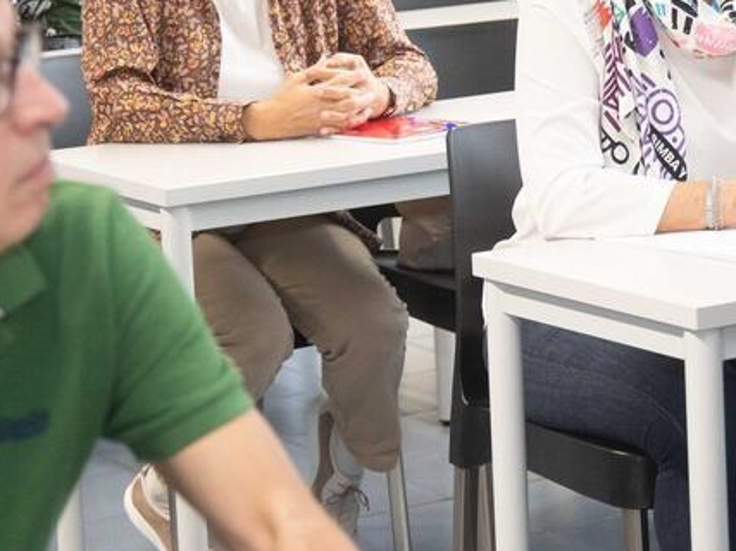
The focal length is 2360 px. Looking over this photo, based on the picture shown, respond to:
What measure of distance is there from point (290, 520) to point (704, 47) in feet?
5.42

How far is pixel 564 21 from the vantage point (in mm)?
3158

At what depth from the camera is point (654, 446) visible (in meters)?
2.87

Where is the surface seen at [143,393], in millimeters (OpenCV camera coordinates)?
(-157, 83, 1683)

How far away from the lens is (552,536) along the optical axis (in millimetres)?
4112

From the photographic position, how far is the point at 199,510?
1.72m

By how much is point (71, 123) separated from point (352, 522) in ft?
2.76

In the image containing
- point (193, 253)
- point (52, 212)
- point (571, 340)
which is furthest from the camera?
point (193, 253)

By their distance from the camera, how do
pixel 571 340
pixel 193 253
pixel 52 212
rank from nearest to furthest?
pixel 52 212 → pixel 571 340 → pixel 193 253

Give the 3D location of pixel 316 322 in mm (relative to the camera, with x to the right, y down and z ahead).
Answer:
(-82, 75, 3792)

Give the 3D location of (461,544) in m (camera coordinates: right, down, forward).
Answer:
(0.13, 0.38, 3.31)

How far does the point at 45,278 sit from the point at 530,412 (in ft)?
4.79

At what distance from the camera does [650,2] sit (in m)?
3.14

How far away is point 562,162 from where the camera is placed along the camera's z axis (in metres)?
3.08

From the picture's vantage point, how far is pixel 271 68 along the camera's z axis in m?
3.99

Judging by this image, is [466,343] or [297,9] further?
[297,9]

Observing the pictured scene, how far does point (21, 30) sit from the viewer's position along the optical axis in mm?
1606

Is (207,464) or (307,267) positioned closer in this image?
(207,464)

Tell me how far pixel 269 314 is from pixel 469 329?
606 millimetres

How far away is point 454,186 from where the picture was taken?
3212mm

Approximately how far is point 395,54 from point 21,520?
99.2 inches

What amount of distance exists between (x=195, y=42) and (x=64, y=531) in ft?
2.73

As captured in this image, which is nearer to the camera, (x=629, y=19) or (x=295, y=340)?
(x=629, y=19)
